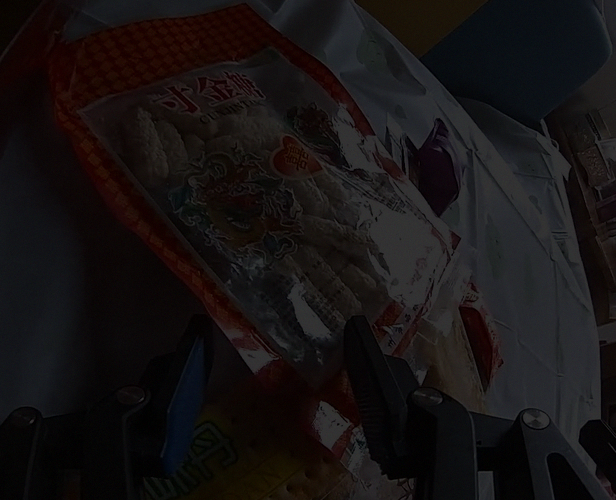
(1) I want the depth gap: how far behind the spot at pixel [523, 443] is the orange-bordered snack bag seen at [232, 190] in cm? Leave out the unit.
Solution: 7.3
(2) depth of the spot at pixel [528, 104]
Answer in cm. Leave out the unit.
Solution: 83.5
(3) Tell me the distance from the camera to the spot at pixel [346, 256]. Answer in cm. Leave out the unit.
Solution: 14.4
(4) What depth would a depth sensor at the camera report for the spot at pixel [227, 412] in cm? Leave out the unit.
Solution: 10.7
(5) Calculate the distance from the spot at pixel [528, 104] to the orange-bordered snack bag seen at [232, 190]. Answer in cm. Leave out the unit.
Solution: 101.6
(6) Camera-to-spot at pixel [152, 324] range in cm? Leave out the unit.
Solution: 12.6
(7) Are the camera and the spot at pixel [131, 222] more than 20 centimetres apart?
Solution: no
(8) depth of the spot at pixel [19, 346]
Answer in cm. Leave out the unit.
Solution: 9.2
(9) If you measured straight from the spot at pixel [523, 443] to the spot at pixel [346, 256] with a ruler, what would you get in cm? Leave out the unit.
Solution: 9.6
